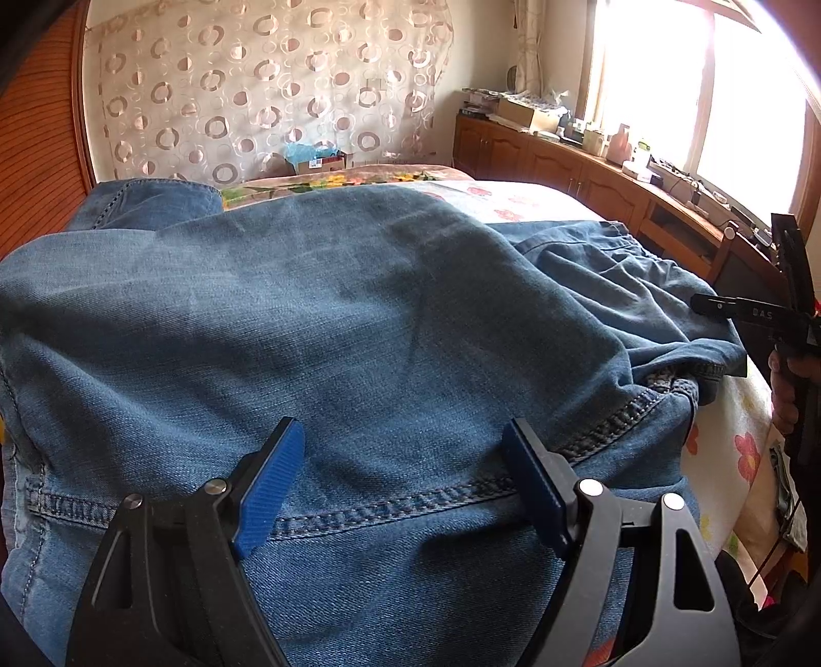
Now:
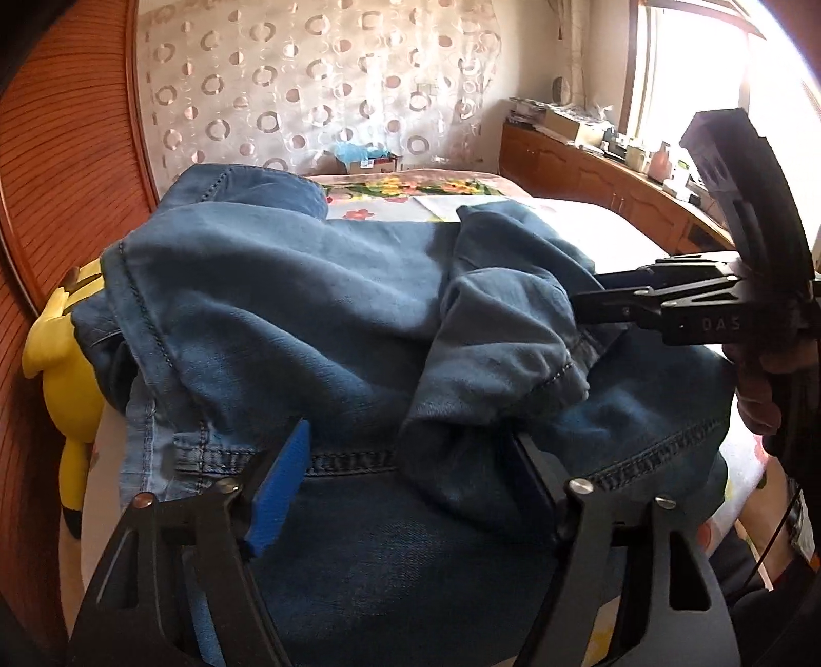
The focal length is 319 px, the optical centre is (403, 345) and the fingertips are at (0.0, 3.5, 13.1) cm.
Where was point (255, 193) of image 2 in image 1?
[140, 208]
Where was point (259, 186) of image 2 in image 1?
[147, 200]
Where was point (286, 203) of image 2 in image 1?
[166, 215]
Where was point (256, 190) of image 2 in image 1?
[143, 204]
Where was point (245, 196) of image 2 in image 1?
[129, 214]
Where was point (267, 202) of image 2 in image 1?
[144, 218]
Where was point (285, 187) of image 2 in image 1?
[170, 197]
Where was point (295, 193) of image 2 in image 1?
[180, 202]
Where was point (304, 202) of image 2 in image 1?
[187, 212]
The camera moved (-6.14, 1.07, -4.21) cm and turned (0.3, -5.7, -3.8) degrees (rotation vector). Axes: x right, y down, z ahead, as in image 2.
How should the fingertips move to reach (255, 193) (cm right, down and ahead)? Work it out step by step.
Match in image 1: (140, 208)
Lens distortion: too large to triangulate
Depth by eye: about 25.1 cm
Right of the camera: about -13.8 cm
Down from the camera: about -14.3 cm
From the fingertips = (right, down, depth) - fingertips = (-13.8, -14.3, 25.1) - (0.0, 3.5, 13.1) = (-13.8, -17.8, 12.0) cm
Between the fingers? no
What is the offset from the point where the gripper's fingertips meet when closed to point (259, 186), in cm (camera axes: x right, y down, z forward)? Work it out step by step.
Match in image 1: (147, 200)
Lens distortion: too large to triangulate
Depth by eye: about 25.9 cm
Right of the camera: about -14.0 cm
Down from the camera: about -15.5 cm
From the fingertips = (right, down, depth) - fingertips = (-14.0, -15.5, 25.9) - (0.0, 3.5, 13.1) = (-14.0, -19.0, 12.8) cm
Between the fingers? no
